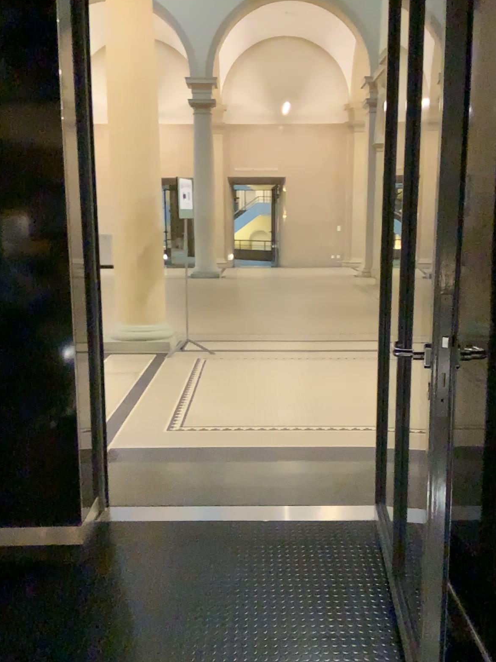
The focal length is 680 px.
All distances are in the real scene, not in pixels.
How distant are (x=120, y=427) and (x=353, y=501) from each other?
1769mm

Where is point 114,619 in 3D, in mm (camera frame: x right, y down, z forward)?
(-484, 1046, 2484)

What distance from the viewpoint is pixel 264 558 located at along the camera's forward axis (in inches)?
113

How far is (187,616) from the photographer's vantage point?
2493mm

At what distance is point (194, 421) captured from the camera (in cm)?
462

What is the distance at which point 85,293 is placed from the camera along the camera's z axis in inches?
125

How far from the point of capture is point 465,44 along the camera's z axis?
2050mm

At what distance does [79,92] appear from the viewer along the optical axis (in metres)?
3.00

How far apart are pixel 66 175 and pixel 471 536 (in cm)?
227

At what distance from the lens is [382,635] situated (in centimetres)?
236

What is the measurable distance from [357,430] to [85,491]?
1.97 m

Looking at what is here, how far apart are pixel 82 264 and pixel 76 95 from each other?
2.44ft

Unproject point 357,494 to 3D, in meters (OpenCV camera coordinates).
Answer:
(0.56, 0.84, 3.46)

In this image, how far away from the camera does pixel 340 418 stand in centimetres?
459

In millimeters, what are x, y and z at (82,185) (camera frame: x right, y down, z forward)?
(-749, -661, 3089)

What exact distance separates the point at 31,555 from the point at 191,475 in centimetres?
105

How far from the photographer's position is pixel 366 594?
102 inches
